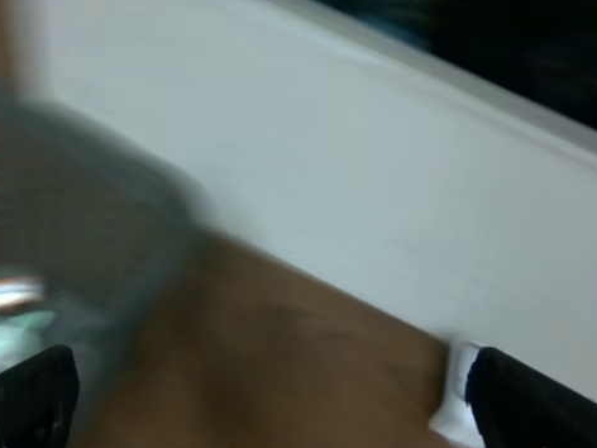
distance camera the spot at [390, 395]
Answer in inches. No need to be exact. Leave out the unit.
24
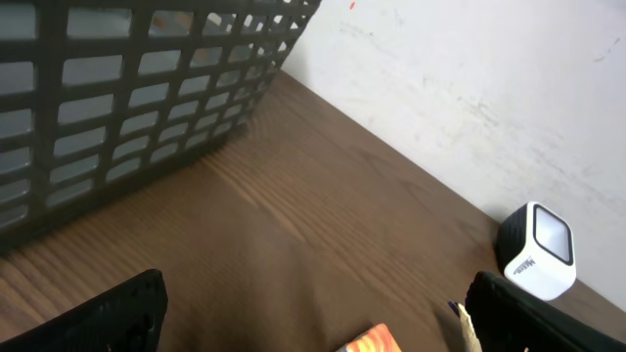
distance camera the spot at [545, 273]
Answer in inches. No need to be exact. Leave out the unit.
17
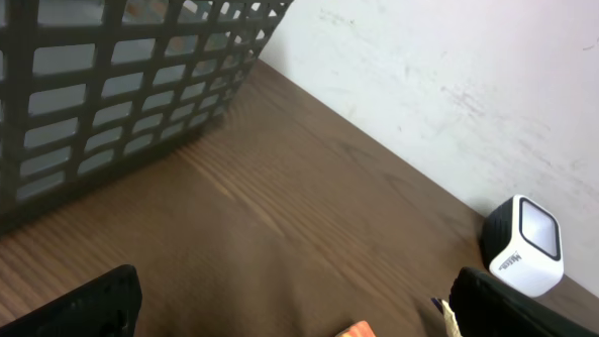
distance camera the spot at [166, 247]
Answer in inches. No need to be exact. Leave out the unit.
10
